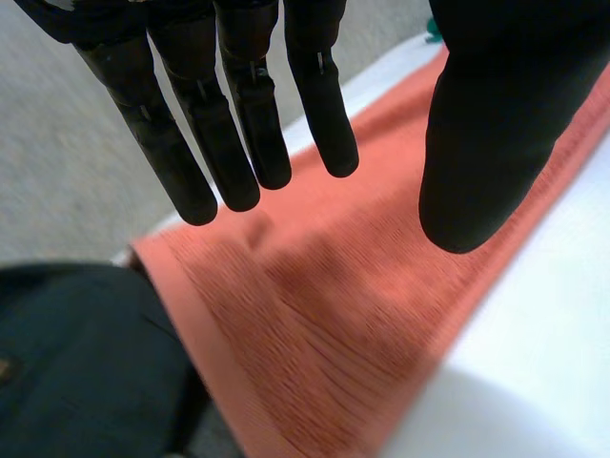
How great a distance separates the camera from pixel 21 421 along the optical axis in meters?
0.20

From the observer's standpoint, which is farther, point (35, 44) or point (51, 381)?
point (35, 44)

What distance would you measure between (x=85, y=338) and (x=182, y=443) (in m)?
0.09

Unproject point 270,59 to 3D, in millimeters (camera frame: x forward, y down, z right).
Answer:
(768, -356, -74)

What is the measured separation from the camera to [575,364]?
0.17 meters

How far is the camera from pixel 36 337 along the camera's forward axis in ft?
0.74

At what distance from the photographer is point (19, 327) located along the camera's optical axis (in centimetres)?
23.2

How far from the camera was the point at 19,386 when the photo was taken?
20.6cm

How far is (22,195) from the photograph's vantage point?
0.55 metres

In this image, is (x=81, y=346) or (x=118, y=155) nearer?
(x=81, y=346)

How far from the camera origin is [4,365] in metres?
0.21

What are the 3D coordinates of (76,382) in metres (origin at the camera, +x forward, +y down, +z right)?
(0.203, 0.082, -0.125)

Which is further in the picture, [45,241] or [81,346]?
[45,241]

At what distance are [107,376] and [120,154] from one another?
0.51 meters

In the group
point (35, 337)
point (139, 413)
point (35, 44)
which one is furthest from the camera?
point (35, 44)

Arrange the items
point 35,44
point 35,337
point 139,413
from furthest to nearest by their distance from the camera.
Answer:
point 35,44 > point 35,337 > point 139,413

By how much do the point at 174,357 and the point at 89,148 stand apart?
523 millimetres

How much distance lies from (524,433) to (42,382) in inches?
9.57

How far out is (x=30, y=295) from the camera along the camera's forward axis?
25.1 cm

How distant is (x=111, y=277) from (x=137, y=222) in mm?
436

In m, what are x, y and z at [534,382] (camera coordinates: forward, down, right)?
(0.169, 0.068, 0.104)

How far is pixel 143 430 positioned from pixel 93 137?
55.0cm

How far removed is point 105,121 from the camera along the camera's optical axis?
0.60 metres
